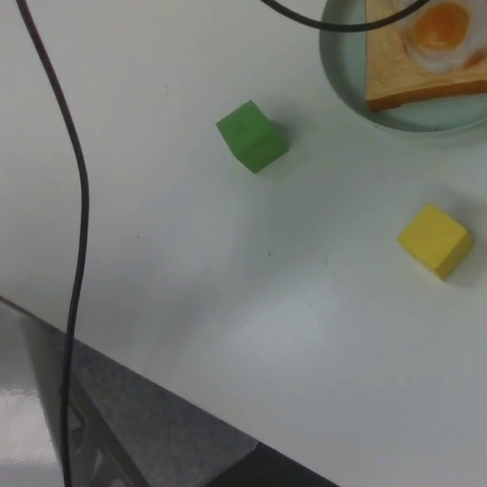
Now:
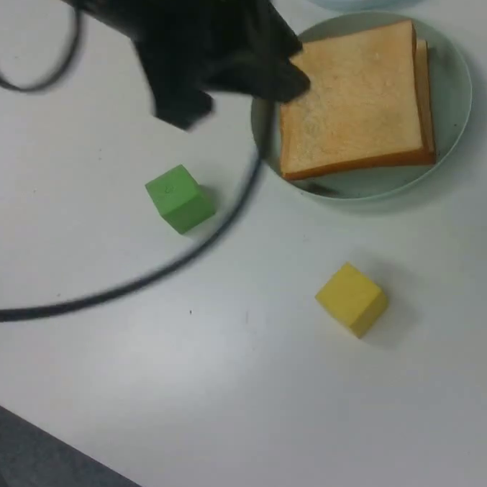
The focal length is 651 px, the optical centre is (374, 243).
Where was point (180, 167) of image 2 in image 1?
[250, 103]
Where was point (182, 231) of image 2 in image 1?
[255, 171]
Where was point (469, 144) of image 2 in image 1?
out of view
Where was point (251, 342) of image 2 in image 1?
[331, 284]
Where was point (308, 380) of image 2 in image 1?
[392, 323]
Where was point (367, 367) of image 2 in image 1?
[454, 311]
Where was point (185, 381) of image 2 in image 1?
[267, 324]
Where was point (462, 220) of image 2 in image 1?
out of view
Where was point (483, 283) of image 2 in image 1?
out of view
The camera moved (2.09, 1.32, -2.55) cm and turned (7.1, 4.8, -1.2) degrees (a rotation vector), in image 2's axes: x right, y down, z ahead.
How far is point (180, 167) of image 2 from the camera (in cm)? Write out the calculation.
Match in image 1: (250, 103)
Lens distortion: small
Without the rotation = (250, 103) rotated by (-7.1, -4.8, 1.2) degrees = (197, 181)
Shift in x = 197 − 180 = 17 px
Pixels from centre = 197 − 374 = -177 px
Depth = (focal length × move right − pixels from centre × move ahead) / shift = (651 × 2.09 − (-177) × (-2.55)) / 17 = (1360.59 − 451.35) / 17 = 909.24 / 17 = 53.5 cm
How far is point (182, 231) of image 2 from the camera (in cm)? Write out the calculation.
Match in image 1: (255, 171)
Lens distortion: small
Without the rotation = (255, 171) rotated by (-7.1, -4.8, 1.2) degrees = (199, 248)
Shift in x = 199 − 182 = 17 px
Pixels from centre = 199 − 374 = -175 px
Depth = (focal length × move right − pixels from centre × move ahead) / shift = (651 × 2.09 − (-175) × (-2.55)) / 17 = (1360.59 − 446.25) / 17 = 914.34 / 17 = 53.8 cm
